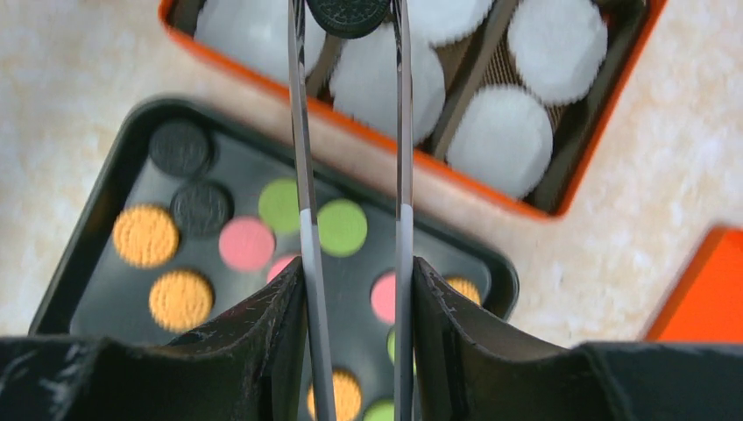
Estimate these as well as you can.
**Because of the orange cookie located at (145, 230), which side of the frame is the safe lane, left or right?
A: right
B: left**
A

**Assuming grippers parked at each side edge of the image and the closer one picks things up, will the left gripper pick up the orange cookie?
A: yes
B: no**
A

